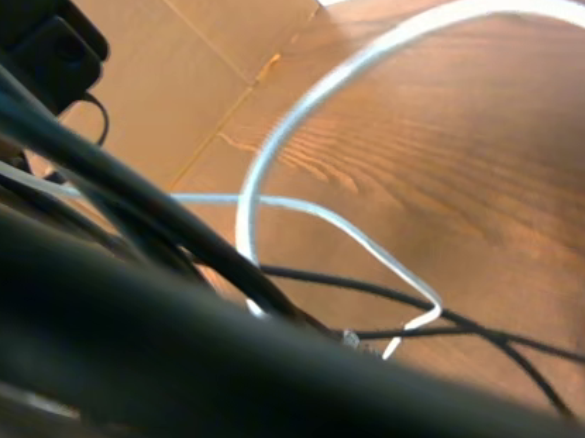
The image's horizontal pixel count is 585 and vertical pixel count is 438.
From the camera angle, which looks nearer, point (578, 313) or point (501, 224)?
point (578, 313)

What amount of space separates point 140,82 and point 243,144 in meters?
0.23

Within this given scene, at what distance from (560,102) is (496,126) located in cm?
5.0

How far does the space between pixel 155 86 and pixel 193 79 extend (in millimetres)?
71

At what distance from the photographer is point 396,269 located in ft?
1.18

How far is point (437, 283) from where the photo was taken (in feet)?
1.08

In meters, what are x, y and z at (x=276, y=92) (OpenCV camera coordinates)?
(-0.026, -0.220, 0.797)

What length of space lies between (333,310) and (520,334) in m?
0.16

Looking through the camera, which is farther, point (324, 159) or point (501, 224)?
point (324, 159)

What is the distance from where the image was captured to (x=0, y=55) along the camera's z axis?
0.13 metres

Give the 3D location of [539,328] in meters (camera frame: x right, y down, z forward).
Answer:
(0.144, 0.064, 0.261)

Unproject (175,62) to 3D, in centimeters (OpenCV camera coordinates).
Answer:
(-21.2, -28.4, 83.8)

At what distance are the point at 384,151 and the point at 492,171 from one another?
13.7 centimetres

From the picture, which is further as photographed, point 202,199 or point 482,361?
point 202,199

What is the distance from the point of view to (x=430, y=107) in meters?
0.46

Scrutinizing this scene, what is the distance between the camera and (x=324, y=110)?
62.4 cm

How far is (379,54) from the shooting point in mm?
595

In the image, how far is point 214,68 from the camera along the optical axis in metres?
0.87

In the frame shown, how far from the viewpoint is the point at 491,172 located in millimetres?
355

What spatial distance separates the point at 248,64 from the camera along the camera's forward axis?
0.90 m

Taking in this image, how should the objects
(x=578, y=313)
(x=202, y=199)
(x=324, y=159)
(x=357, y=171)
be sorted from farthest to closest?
(x=202, y=199)
(x=324, y=159)
(x=357, y=171)
(x=578, y=313)

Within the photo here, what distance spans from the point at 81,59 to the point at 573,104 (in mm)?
343

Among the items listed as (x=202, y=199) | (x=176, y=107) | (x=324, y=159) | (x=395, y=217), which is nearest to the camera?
(x=395, y=217)
